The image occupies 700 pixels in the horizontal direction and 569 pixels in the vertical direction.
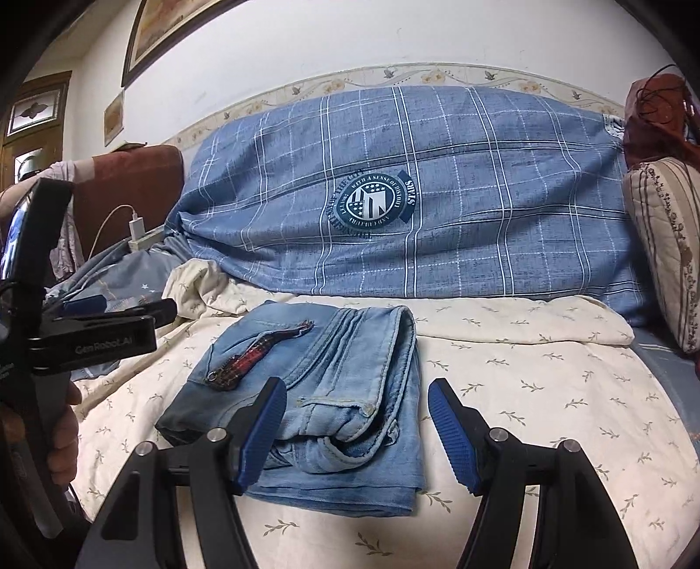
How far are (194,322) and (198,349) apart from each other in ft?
0.267

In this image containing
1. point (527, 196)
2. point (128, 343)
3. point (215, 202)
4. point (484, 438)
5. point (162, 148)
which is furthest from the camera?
point (162, 148)

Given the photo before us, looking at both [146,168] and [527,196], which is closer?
[527,196]

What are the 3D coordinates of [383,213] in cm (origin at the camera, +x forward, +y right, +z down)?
(43.5, 4.9, -16.1)

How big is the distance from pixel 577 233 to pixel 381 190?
1.224 ft

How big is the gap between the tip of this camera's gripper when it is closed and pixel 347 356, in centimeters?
10.7

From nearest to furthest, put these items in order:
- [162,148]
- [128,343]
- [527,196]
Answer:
[128,343], [527,196], [162,148]

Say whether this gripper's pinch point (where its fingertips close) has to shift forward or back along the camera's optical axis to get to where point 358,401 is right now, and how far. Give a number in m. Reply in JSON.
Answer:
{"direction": "forward", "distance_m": 0.032}

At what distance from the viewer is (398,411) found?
0.619 feet

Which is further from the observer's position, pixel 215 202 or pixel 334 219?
pixel 215 202

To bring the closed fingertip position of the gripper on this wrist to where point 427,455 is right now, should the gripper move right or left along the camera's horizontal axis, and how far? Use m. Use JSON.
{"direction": "right", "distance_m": 0.056}

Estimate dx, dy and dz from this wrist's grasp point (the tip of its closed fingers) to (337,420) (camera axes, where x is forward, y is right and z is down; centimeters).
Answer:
(2.5, -1.1, 3.2)

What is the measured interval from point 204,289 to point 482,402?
1.585ft

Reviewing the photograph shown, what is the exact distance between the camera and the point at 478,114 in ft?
1.226

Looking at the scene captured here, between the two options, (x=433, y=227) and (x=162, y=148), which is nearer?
(x=433, y=227)

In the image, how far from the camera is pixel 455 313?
36.1 centimetres

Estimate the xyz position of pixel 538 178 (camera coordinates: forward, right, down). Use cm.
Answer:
(34.7, 32.1, -22.8)

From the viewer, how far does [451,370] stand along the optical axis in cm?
27.0

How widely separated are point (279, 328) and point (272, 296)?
0.748 ft

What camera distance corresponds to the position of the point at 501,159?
378 millimetres

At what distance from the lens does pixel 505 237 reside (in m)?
0.390

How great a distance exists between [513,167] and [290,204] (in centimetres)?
43.7

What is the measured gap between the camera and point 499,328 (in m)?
0.314

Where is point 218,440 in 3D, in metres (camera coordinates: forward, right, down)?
(0.070, -0.043, 0.042)

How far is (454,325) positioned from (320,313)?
0.176m

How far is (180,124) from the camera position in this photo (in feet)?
2.554

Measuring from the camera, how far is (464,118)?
0.382m
